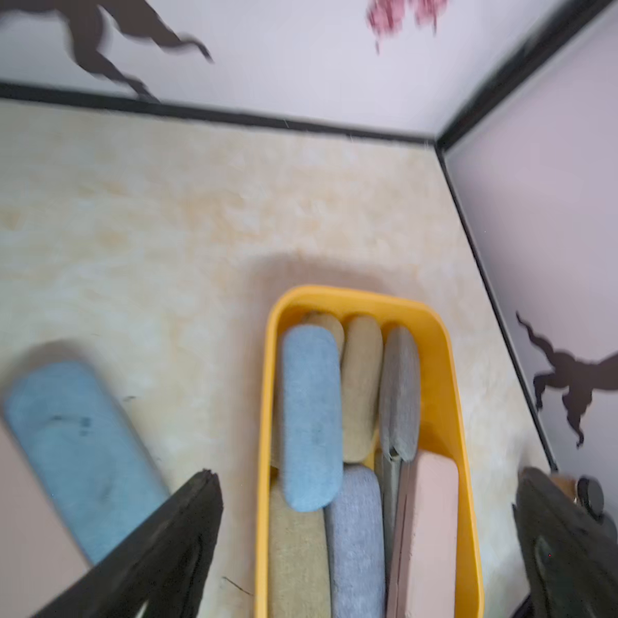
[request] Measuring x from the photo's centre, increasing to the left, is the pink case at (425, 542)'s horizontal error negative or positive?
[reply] negative
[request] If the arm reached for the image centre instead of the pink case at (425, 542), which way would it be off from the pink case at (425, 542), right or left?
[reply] left
